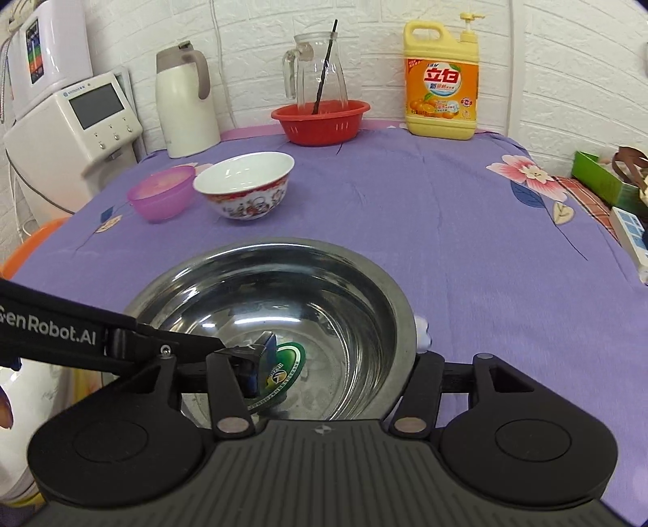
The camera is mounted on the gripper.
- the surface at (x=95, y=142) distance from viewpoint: 50.9 cm
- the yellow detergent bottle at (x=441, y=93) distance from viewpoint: 45.9 cm
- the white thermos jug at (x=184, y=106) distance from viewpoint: 51.6 cm
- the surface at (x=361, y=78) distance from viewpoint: 56.3 cm
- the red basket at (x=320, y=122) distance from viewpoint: 46.2 cm
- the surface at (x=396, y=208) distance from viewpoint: 31.2 cm
